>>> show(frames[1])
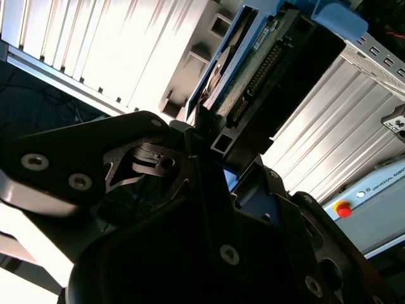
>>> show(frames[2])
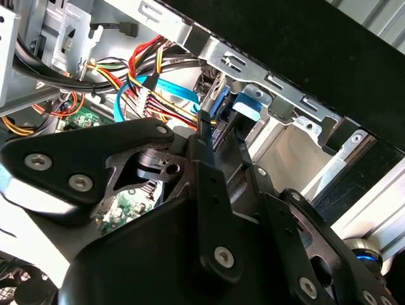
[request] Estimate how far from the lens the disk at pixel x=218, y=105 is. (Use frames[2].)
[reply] In camera coordinates, the disk at pixel x=218, y=105 has a depth of 156 millimetres.
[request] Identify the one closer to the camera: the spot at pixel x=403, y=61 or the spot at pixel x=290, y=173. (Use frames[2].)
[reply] Measured from the camera, the closer of the spot at pixel x=403, y=61 and the spot at pixel x=290, y=173 is the spot at pixel x=403, y=61.
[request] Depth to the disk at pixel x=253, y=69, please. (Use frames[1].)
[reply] Seen from the camera, the disk at pixel x=253, y=69 lies at a depth of 112 millimetres.
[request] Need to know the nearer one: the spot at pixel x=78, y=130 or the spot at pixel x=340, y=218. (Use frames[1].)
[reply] For the spot at pixel x=78, y=130 versus the spot at pixel x=340, y=218, closer to the camera is the spot at pixel x=78, y=130.
